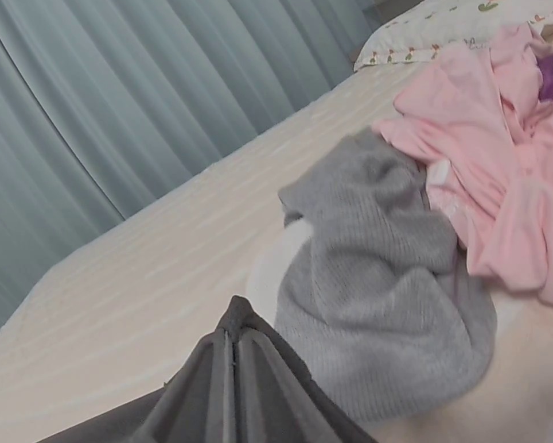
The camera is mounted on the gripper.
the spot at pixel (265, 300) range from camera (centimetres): 25.4
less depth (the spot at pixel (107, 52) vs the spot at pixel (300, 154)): spot at pixel (300, 154)
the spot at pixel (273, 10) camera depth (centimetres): 108.4
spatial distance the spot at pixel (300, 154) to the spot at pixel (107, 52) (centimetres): 104.6
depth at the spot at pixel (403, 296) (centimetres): 16.3
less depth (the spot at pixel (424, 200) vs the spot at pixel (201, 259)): spot at pixel (424, 200)
